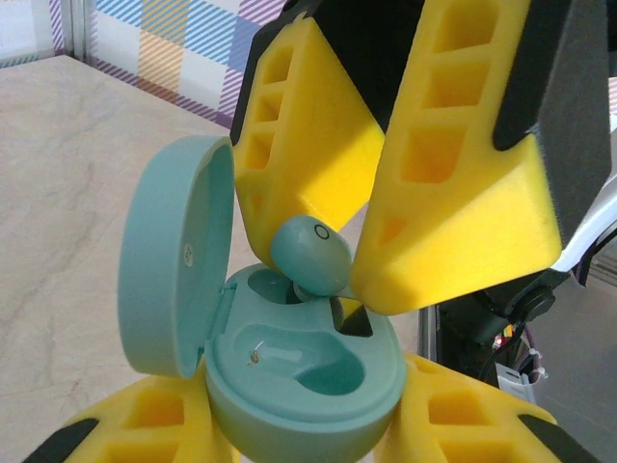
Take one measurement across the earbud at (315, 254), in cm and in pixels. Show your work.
Real size ≈ 1.5 cm
Opposite edges: (292, 280), (335, 232)
Size in pixels = √((335 − 292)² + (280 − 232)²) = 64 px
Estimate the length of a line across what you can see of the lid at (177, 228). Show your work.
Real size ≈ 4.0 cm
Opposite edges: (161, 375), (187, 137)
Size in pixels = √((187 − 161)² + (375 − 137)²) = 239 px
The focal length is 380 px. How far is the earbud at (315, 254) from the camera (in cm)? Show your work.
Distance from the camera = focal length × real size ÷ size in pixels = 380 × 1.5 ÷ 64 = 8.9 cm
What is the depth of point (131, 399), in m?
0.066
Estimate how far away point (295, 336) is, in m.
0.078
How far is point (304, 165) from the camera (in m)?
0.096
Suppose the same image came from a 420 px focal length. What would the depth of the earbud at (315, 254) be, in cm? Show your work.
Distance from the camera = focal length × real size ÷ size in pixels = 420 × 1.5 ÷ 64 = 9.8 cm
